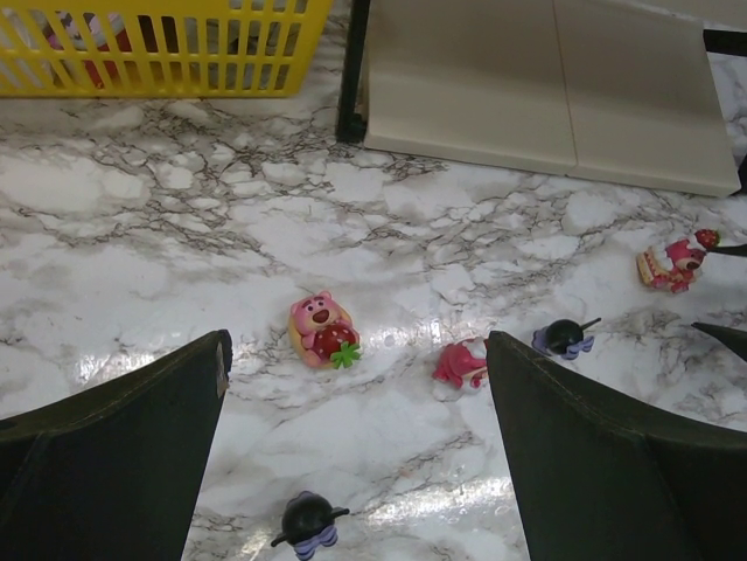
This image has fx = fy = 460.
| the small red-pink toy at column 462, row 361 left-right relation to gripper | right |
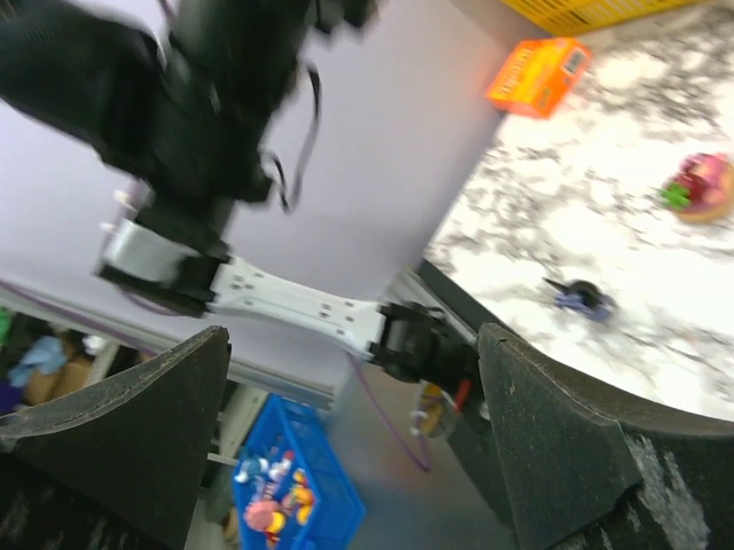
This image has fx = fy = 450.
| the toy at column 700, row 194 left-right relation to gripper | right |
